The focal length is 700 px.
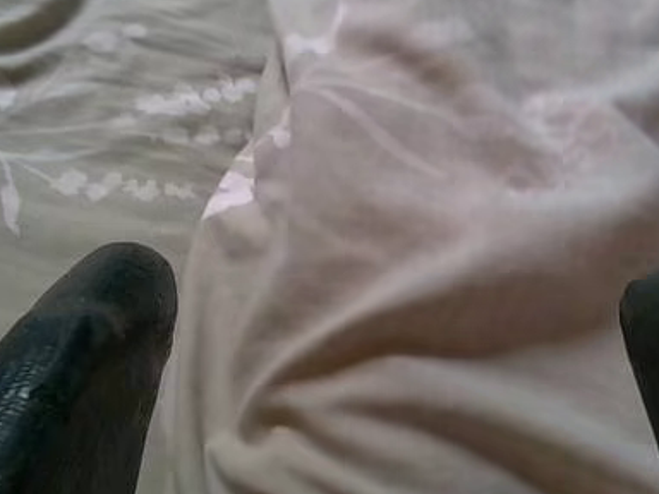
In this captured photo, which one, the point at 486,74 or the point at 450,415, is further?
the point at 486,74

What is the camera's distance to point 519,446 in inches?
7.57

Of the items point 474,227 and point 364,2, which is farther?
point 364,2

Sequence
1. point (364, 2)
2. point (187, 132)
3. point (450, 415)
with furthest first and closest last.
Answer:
point (187, 132) → point (364, 2) → point (450, 415)

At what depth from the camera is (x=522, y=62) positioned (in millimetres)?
266

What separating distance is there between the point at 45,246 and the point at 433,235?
18.5cm

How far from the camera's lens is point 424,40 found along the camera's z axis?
0.263 m

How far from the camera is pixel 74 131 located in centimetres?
34.3

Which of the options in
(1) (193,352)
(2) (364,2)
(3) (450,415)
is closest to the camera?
(3) (450,415)

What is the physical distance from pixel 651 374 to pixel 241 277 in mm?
169

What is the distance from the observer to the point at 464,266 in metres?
0.209

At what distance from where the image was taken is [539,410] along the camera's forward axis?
0.644 ft

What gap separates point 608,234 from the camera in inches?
8.68

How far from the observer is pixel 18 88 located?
0.349 meters

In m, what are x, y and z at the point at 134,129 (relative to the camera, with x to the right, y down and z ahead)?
(-0.097, -0.059, 0.349)

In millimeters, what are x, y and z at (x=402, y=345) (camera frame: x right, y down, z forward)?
(22, 29, 203)

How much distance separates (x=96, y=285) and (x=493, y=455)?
0.142m

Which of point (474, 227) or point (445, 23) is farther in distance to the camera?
point (445, 23)

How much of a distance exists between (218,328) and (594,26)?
0.196m

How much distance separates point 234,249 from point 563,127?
5.05 inches

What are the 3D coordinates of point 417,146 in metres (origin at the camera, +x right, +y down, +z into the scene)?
(0.031, -0.035, 0.238)

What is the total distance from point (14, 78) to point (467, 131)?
23.8 centimetres

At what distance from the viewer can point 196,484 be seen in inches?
8.02
